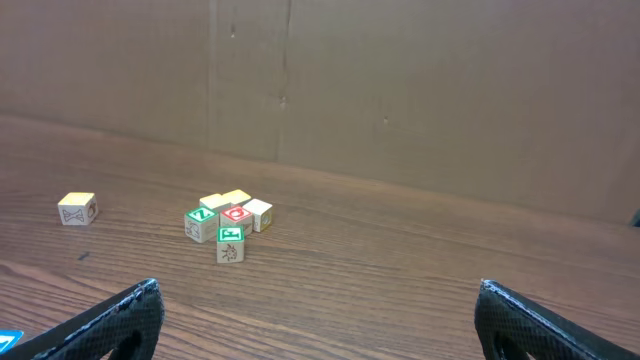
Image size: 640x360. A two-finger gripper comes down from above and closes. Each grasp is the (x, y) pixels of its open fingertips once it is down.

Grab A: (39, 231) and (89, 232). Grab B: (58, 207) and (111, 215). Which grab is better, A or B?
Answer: B

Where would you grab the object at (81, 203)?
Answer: [[57, 214], [103, 215]]

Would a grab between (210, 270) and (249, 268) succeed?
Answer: No

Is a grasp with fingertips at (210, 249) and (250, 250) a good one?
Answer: Yes

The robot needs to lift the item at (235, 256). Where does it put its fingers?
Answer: [[208, 251], [252, 248]]

